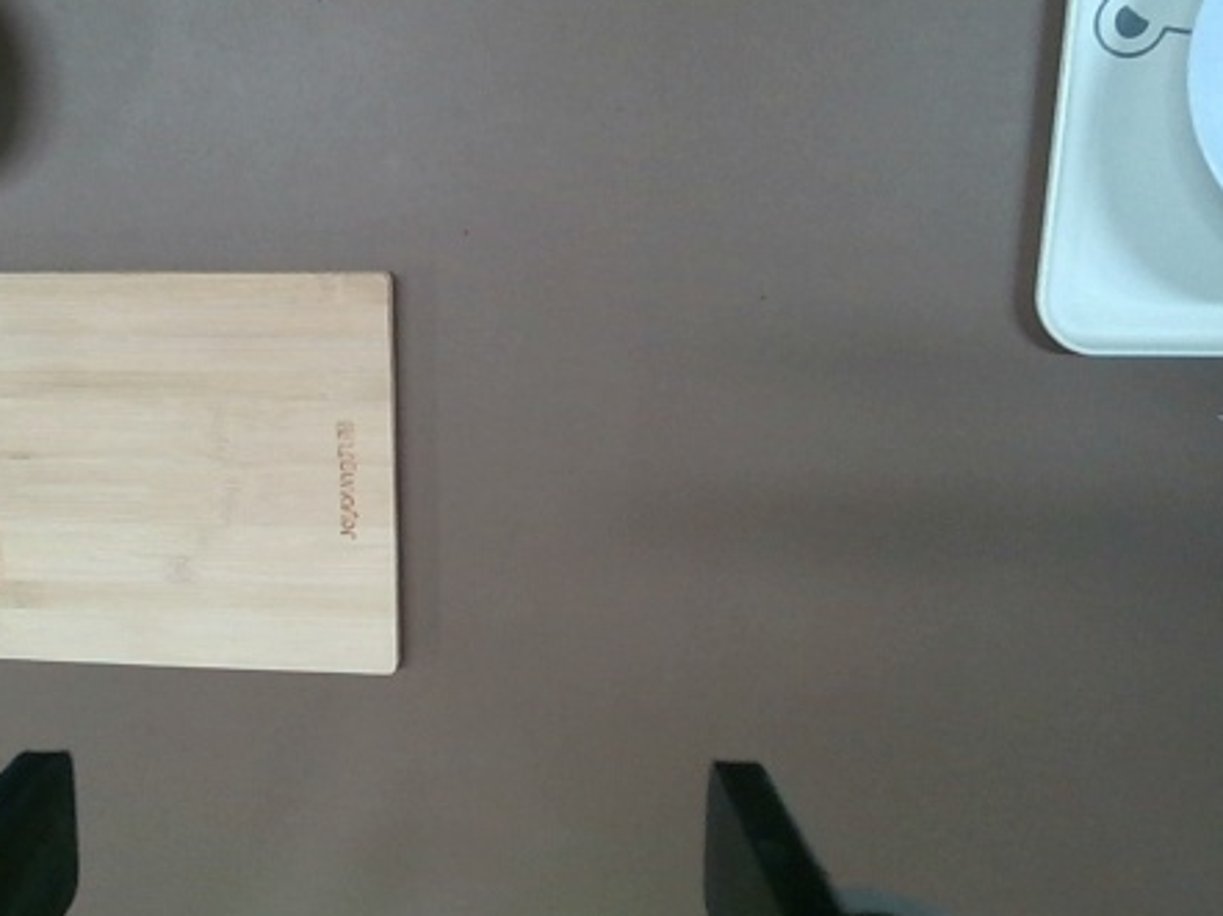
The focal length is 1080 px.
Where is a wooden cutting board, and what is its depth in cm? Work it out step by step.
Position in the image: (178, 438)
Edge pixels: (114, 275), (114, 662)
Apparent size = 662 - 275 = 387 px
Actual size ≈ 23.7 cm
Depth = focal length · actual size / apparent size = 1080 · 23.7 / 387 = 66.1 cm
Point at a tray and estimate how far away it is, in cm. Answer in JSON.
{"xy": [1155, 267], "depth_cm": 56.8}
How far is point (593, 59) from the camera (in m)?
0.57
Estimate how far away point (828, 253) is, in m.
0.58
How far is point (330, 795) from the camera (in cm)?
67.8
